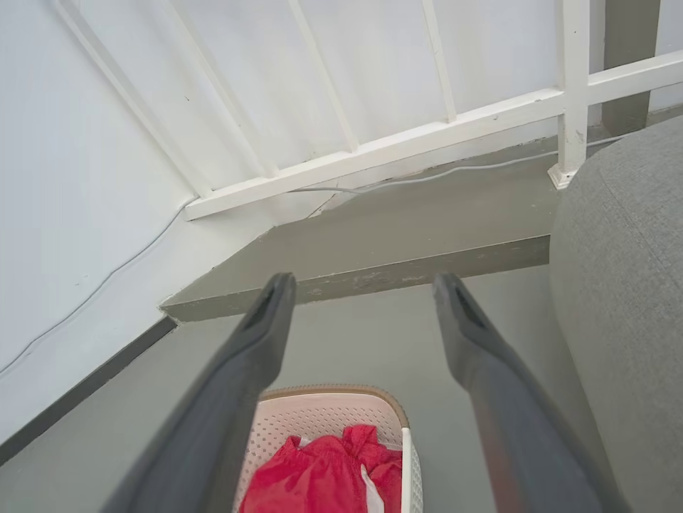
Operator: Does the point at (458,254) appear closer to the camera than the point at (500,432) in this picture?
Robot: No.
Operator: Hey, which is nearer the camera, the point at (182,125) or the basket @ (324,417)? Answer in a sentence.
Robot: Looking at the point at (182,125) and the basket @ (324,417), what sits nearer the lens is the basket @ (324,417).
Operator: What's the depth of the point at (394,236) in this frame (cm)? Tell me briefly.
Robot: The scene depth at the point at (394,236) is 73.4 cm.
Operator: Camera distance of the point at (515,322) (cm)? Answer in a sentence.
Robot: In this image, the depth of the point at (515,322) is roughly 55.9 cm.
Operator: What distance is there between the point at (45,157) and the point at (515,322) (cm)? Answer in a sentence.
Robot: The point at (45,157) and the point at (515,322) are 91.8 cm apart.
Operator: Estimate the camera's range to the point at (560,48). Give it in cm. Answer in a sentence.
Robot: The picture puts the point at (560,48) at a depth of 51.1 cm.
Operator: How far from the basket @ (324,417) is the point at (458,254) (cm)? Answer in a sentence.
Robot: The Euclidean distance from the point at (458,254) to the basket @ (324,417) measures 36.1 cm.
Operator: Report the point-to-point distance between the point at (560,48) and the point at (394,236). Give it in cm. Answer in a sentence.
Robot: The real-world distance between the point at (560,48) and the point at (394,236) is approximately 42.3 cm.
